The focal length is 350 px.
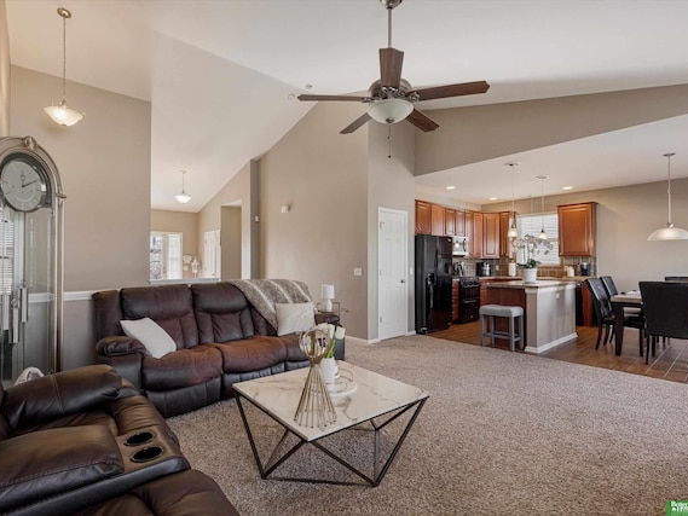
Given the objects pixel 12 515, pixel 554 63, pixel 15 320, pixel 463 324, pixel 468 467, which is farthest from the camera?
pixel 463 324

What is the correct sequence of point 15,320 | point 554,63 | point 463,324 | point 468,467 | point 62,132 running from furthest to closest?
point 463,324
point 62,132
point 554,63
point 15,320
point 468,467

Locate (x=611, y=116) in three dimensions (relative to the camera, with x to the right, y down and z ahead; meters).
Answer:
(2.84, -1.51, 3.81)

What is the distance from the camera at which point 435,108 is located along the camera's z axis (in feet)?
17.8

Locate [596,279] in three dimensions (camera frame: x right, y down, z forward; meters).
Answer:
(3.71, 0.32, 5.25)

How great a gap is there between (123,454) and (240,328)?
2.39 metres

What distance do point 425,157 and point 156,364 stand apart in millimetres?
4805

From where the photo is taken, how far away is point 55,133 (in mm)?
4299

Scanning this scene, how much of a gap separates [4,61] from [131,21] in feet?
4.23

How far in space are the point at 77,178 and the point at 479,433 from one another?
17.4 ft

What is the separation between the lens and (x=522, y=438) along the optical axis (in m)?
2.47

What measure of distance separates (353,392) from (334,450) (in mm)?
479

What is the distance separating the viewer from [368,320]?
5180 millimetres

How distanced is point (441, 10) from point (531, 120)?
8.02 feet

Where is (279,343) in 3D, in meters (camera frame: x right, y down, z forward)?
(-0.62, 0.82, 3.35)

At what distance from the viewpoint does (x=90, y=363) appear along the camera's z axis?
3.30 metres

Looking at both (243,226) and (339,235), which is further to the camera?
(243,226)

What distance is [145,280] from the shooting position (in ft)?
16.1

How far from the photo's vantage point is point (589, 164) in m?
5.14

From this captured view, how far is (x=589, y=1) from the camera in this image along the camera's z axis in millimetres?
2286

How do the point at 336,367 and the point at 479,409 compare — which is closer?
the point at 336,367

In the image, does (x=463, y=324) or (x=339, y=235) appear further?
(x=463, y=324)

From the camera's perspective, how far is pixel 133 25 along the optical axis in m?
3.40
